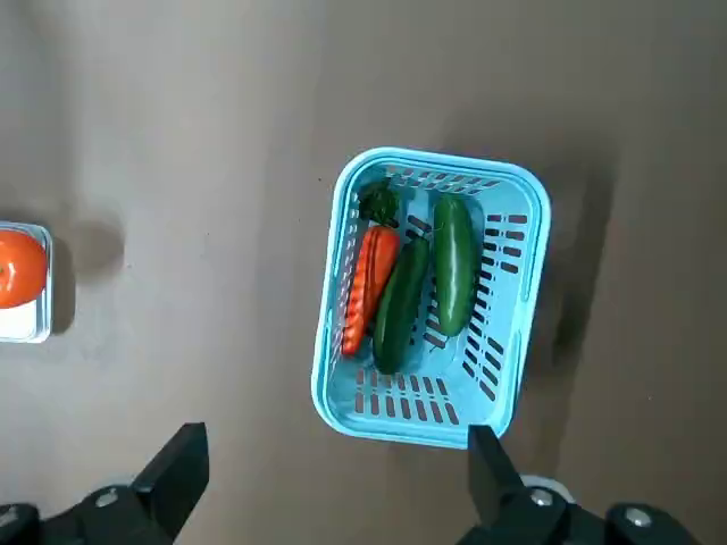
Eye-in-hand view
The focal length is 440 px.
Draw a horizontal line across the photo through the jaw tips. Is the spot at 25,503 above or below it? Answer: Below
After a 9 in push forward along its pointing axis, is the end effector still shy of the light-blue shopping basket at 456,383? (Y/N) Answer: Y
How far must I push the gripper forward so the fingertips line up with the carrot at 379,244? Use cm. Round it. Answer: Around 36 cm
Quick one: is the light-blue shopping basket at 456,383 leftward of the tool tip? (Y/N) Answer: N
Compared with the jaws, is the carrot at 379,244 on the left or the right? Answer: Right
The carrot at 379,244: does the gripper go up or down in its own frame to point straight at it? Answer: Up
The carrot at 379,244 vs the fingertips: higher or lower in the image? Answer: Higher
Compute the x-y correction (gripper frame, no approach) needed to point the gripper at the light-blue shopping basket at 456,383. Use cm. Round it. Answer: Right 12 cm, down 12 cm
